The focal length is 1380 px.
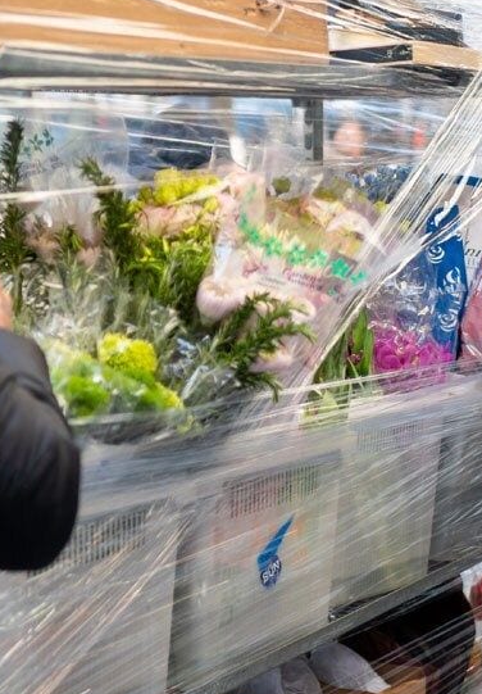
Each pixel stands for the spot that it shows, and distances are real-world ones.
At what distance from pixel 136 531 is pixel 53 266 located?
392mm

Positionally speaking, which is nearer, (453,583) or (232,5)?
(232,5)

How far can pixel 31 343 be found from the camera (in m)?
1.35

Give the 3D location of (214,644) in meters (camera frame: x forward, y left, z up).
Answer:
(2.05, 0.04, -0.44)

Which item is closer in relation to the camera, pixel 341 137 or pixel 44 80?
pixel 44 80

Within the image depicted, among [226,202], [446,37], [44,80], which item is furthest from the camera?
[446,37]

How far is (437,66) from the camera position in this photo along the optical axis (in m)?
2.47

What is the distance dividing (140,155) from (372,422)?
600mm

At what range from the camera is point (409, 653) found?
2.63 meters

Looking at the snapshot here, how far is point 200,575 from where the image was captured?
6.58ft

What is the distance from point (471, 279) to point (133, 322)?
0.93 meters

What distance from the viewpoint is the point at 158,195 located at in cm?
215

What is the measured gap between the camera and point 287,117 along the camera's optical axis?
2.83 m

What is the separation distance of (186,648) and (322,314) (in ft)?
1.78

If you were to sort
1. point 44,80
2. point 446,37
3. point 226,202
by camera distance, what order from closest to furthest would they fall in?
point 44,80, point 226,202, point 446,37

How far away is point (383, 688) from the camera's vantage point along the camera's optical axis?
2.48 meters

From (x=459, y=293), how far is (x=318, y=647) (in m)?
0.71

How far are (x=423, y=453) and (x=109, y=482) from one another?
83 centimetres

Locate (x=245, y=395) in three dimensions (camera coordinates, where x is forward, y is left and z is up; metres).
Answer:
(2.02, -0.01, -0.07)

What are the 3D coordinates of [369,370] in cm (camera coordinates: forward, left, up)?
(237, -22, -4)

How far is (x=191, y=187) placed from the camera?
2171 mm

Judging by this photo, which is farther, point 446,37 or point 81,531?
point 446,37

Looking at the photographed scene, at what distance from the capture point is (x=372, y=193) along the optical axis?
256 cm
